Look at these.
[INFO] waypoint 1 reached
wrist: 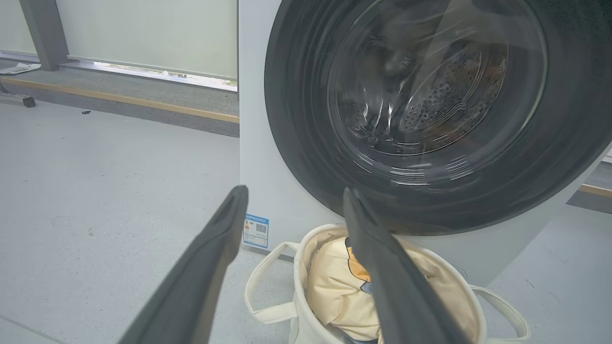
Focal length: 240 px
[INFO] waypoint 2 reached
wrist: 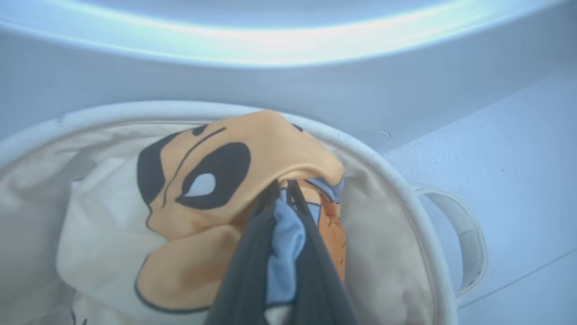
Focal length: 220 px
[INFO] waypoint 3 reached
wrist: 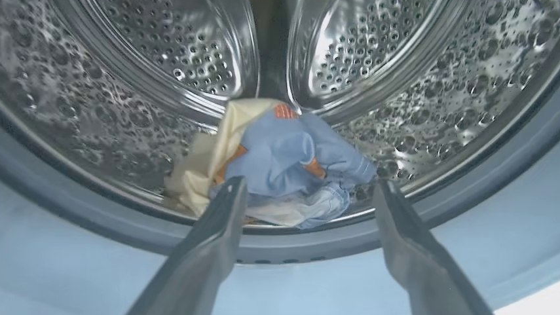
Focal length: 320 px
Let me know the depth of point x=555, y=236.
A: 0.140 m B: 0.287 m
A
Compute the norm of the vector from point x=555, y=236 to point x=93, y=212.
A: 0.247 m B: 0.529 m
A
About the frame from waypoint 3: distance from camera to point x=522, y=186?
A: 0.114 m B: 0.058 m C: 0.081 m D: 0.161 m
D
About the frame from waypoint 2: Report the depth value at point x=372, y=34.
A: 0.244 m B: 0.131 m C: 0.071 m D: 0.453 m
B
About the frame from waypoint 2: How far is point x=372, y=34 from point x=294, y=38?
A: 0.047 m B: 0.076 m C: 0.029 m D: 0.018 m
A
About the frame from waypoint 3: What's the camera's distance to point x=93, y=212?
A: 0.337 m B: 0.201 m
B
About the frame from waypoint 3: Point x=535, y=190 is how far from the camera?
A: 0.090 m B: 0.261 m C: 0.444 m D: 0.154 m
D
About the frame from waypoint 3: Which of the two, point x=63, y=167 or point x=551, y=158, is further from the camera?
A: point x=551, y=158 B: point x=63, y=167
B
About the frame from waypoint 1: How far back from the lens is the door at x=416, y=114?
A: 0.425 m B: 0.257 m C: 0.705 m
A
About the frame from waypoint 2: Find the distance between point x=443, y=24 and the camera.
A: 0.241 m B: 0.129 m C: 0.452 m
B
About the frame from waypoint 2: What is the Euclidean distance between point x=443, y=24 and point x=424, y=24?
0.012 m
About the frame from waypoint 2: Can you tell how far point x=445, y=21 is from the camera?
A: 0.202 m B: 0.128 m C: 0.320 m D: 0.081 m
B
